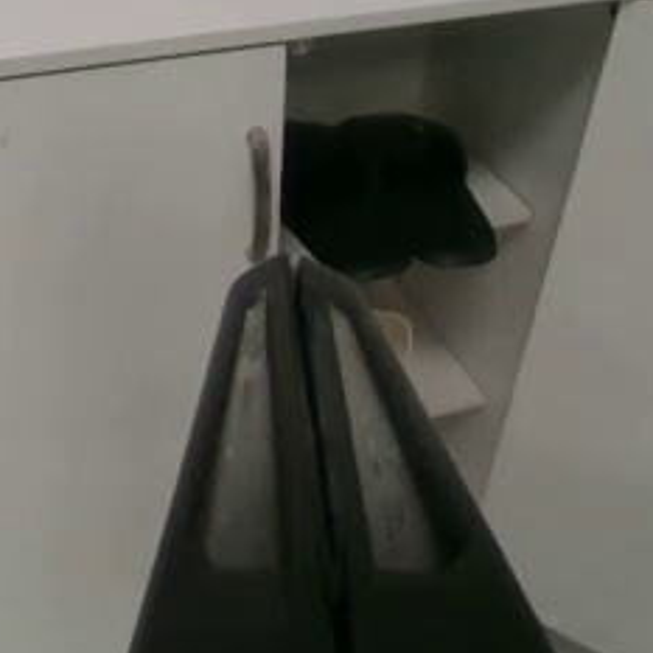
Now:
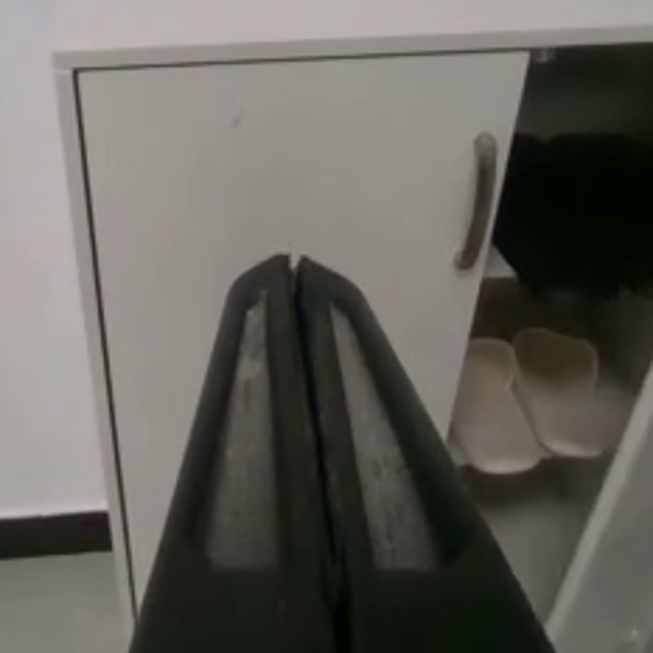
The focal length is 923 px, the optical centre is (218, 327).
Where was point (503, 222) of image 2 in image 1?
[287, 211]
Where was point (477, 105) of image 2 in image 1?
[244, 101]
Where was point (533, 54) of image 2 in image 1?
[291, 47]
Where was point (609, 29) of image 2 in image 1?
[356, 17]
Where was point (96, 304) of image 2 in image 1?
out of view
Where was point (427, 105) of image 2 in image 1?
[194, 105]
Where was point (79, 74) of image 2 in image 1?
out of view
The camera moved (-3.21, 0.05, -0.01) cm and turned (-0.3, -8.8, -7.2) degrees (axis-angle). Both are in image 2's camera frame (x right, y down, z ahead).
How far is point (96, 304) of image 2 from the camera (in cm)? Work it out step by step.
Match in image 1: out of view, so can't triangulate
Depth ≈ 51.6 cm
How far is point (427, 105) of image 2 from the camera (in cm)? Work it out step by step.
Match in image 1: (194, 105)
Lens distortion: small
With the camera's turn undone = (194, 105) rotated by (0.3, 8.8, 7.2) degrees = (365, 105)
Shift in x = 365 - 427 = -62 px
Pixels from centre = 365 - 218 = 147 px
Depth = (focal length * move right - pixels from centre * move ahead) / shift = (923 * (-3.21) - 147 * (-0.01)) / (-62) = (-2962.83 - (-1.47)) / (-62) = -2961.36 / (-62) = 47.8 cm
